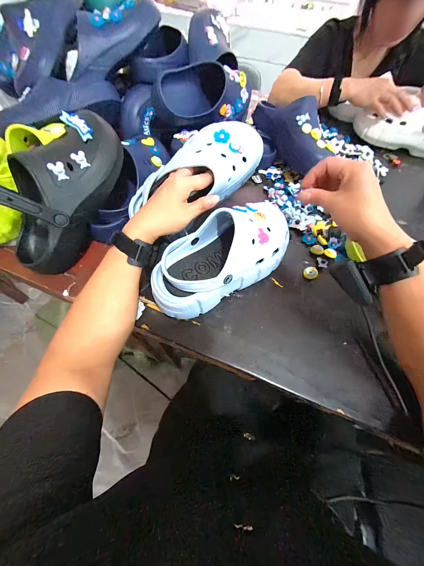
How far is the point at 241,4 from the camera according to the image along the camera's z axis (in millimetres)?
1184

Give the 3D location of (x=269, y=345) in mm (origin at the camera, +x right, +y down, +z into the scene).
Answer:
(91, 99, 323)

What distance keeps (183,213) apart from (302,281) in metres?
0.241

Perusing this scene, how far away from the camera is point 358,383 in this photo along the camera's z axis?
0.298m

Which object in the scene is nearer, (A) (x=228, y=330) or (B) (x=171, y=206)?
(B) (x=171, y=206)

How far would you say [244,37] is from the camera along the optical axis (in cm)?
121.1

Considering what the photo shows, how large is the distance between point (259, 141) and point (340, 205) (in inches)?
6.87

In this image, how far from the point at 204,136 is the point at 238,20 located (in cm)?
159.7

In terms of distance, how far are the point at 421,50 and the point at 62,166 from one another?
1.072 m

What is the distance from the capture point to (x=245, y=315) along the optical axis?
339 mm

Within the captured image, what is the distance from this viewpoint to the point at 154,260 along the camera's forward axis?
316mm

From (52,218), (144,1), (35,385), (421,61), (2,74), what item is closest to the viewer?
(35,385)

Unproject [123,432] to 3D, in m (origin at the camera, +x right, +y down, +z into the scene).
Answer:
(-0.400, 0.680, 0.933)

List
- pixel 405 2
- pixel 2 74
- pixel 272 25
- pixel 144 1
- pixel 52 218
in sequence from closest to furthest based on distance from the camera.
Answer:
1. pixel 52 218
2. pixel 144 1
3. pixel 405 2
4. pixel 2 74
5. pixel 272 25

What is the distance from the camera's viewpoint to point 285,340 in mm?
328

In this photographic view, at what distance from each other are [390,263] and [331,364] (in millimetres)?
164

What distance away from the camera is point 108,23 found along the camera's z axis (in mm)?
433

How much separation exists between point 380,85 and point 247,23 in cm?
125.4

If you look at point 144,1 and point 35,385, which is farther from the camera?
point 144,1

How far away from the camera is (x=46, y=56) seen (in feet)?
1.497

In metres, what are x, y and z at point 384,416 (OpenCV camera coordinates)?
(0.232, 0.179, 0.276)

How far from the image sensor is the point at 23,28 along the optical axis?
1.487 feet

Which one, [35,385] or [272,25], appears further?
[272,25]
